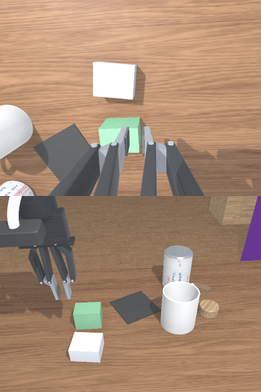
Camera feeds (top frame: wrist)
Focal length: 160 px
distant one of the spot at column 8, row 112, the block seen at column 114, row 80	The spot at column 8, row 112.
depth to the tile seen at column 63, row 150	12.6 in.
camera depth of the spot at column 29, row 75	11.7 in.
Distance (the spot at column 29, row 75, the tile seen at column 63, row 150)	5.8 in.
